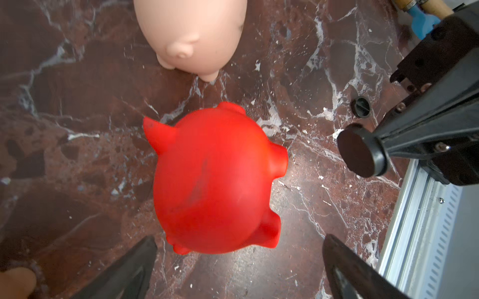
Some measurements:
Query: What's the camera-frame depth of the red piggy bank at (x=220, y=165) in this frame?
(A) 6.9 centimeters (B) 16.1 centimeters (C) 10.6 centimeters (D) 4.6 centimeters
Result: (C) 10.6 centimeters
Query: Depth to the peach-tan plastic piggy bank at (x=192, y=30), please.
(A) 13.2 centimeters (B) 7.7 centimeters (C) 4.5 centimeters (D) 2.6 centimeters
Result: (A) 13.2 centimeters
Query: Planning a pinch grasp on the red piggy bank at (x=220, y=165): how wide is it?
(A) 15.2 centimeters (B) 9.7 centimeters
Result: (B) 9.7 centimeters
